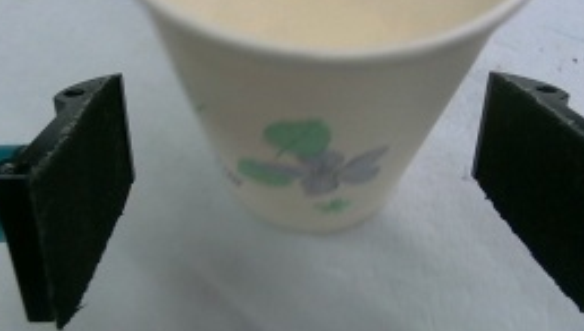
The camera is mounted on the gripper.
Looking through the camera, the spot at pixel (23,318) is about 121 mm away.
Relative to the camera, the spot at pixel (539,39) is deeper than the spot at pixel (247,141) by 76 mm.
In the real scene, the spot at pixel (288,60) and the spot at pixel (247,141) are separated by 29 mm, point to point.
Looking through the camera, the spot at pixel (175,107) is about 153 mm away.
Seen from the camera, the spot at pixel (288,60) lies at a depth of 64 mm.
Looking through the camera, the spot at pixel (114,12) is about 175 mm away.
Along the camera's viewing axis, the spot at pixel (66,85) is 158 mm out.
